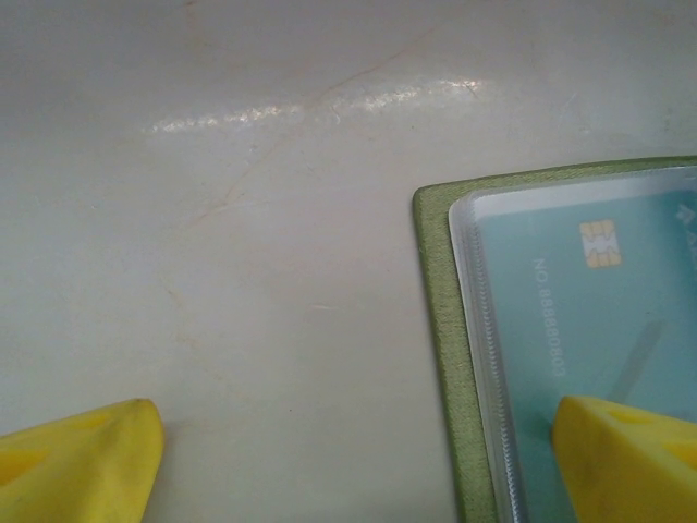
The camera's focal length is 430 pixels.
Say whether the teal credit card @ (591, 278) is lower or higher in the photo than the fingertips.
higher

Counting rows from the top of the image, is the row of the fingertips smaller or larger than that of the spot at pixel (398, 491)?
smaller

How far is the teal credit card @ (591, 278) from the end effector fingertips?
6.4 centimetres

